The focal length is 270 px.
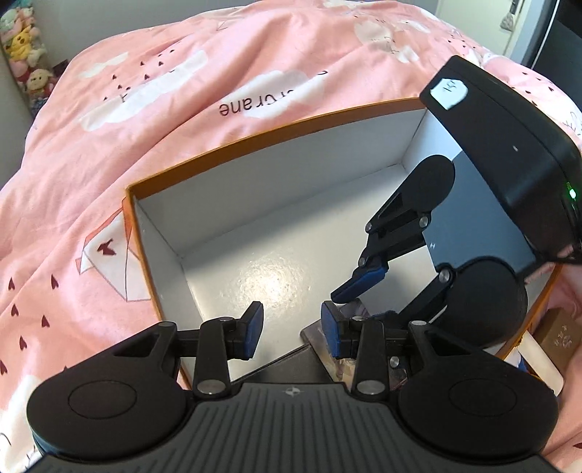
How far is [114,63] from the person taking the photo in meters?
0.433

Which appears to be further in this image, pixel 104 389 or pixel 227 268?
pixel 227 268

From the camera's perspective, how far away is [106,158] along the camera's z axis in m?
0.248

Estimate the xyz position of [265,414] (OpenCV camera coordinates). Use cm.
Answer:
(-0.6, 3.8, 5.2)

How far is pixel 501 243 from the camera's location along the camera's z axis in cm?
9.5

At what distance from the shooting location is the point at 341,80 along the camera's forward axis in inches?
13.67

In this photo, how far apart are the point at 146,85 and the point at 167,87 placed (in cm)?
5.8

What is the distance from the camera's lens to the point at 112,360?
0.060 meters

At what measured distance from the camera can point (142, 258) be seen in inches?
5.40

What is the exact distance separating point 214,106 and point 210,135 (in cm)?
4.6

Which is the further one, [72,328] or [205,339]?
[72,328]

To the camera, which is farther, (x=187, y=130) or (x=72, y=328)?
(x=187, y=130)

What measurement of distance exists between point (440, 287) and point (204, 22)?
2.559ft

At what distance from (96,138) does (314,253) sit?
1.001 ft

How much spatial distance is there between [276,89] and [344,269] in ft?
0.882

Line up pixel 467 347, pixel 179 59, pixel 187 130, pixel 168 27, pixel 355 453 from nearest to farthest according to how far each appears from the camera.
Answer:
pixel 355 453
pixel 467 347
pixel 187 130
pixel 179 59
pixel 168 27

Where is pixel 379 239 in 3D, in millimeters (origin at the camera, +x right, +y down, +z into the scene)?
(62, -3, 187)

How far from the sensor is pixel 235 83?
33.4cm

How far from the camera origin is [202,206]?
216 millimetres

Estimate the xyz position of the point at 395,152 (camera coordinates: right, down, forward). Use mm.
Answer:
(125, -108, 298)

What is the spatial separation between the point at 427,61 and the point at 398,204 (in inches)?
24.28

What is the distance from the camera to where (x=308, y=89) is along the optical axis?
1.097ft

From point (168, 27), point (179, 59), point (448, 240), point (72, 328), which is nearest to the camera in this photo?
point (448, 240)
